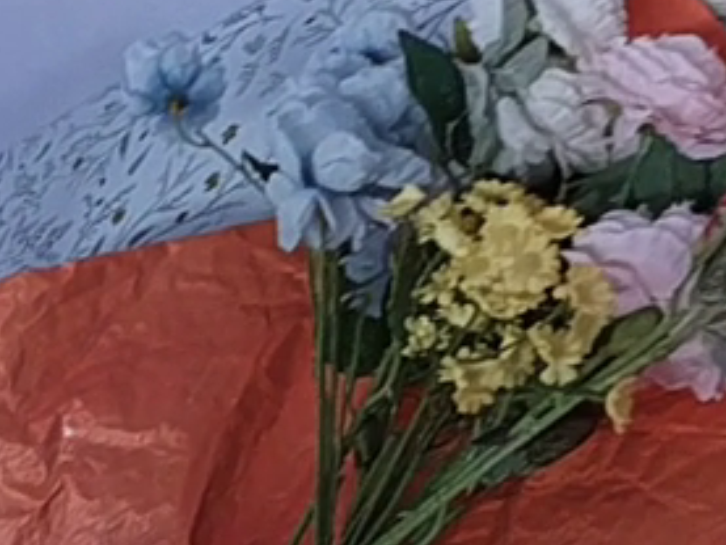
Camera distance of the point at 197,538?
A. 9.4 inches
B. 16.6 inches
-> B
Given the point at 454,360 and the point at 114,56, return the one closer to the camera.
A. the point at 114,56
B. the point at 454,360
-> B
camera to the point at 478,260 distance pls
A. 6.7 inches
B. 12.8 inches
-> B
